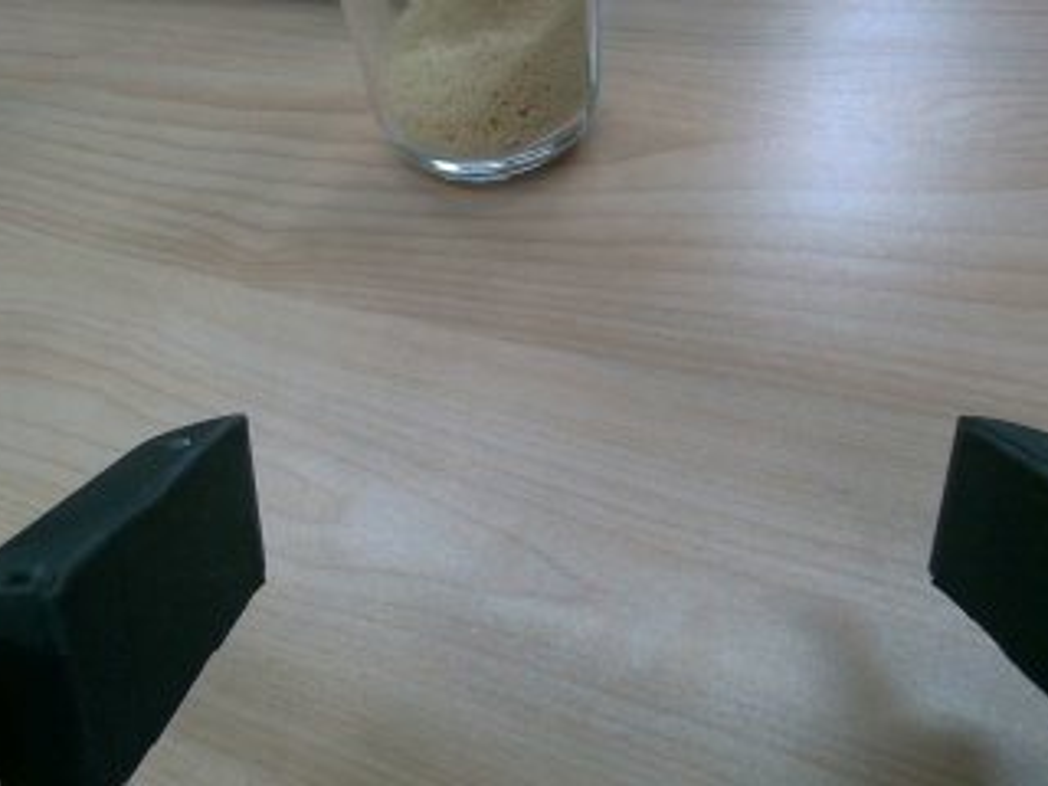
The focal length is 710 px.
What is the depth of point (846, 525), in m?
0.123
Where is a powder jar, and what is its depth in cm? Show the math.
Location: (483, 67)
Endpoints: (371, 91), (594, 91)
Apparent size = 594 - 371 = 223 px
Real size ≈ 5.4 cm
Depth = focal length * real size / apparent size = 710 * 5.4 / 223 = 17.2 cm
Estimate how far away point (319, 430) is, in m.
0.146
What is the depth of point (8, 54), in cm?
25.9
